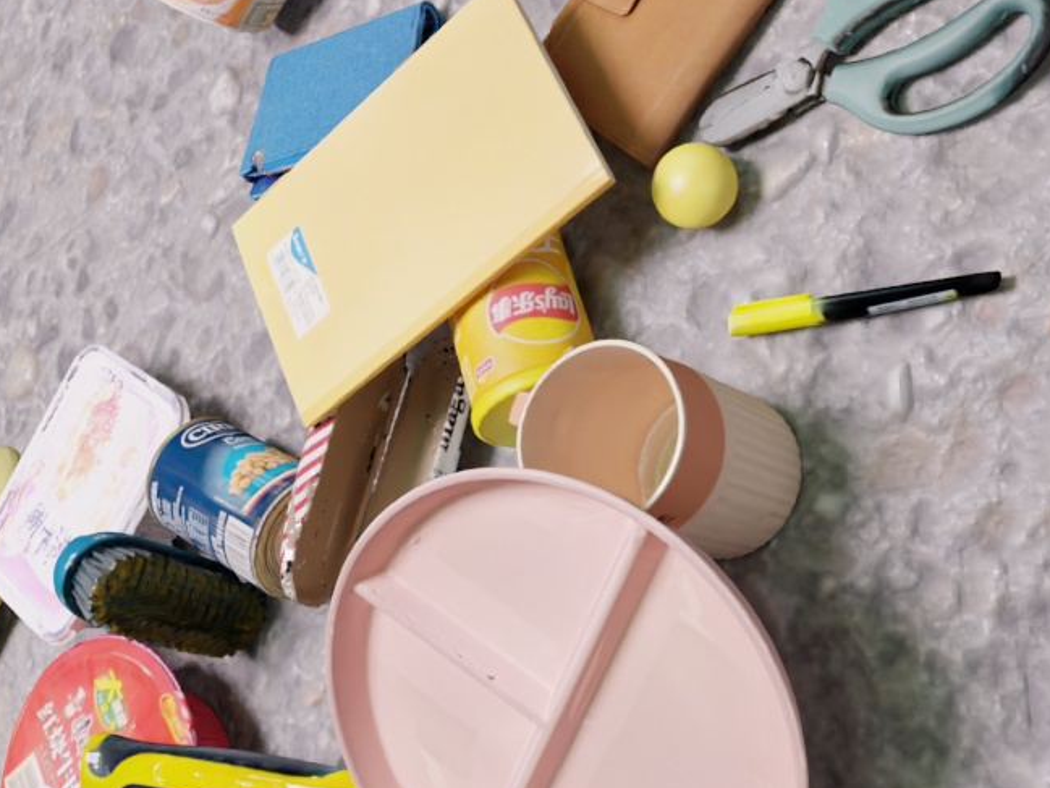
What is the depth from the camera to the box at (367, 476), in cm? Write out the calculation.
Edge pixels: (461, 373), (279, 561)
Physical size across the line of sight ≈ 13.9 cm
Apparent size = √((461 - 279)² + (561 - 373)²) = 262 px
Focal length ≈ 1480 px
Distance = focal length · physical size / apparent size = 1480 · 13.9 / 262 = 78.5 cm
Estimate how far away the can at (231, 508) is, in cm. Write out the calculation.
Edge pixels: (186, 425), (293, 597)
Physical size across the line of sight ≈ 11.7 cm
Apparent size = √((293 - 186)² + (597 - 425)²) = 203 px
Distance = focal length · physical size / apparent size = 1480 · 11.7 / 203 = 85.3 cm
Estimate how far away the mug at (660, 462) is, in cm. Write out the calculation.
Edge pixels: (536, 383), (794, 505)
Physical size across the line of sight ≈ 12.7 cm
Apparent size = √((794 - 536)² + (505 - 383)²) = 285 px
Distance = focal length · physical size / apparent size = 1480 · 12.7 / 285 = 66.0 cm
